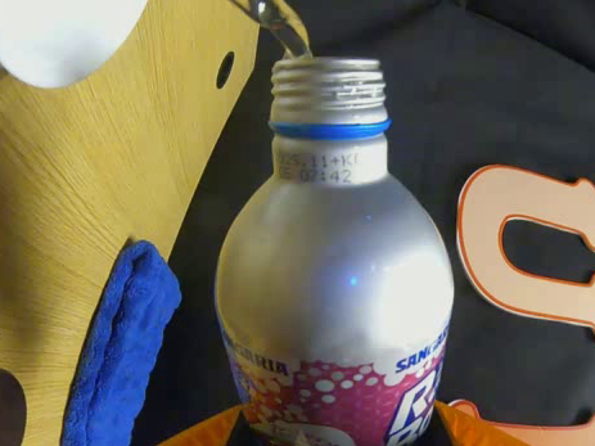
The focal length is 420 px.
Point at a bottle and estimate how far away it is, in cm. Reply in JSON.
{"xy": [334, 261], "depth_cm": 7.7}
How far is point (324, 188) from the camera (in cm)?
8.2
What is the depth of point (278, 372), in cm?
8.2
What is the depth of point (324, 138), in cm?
7.8
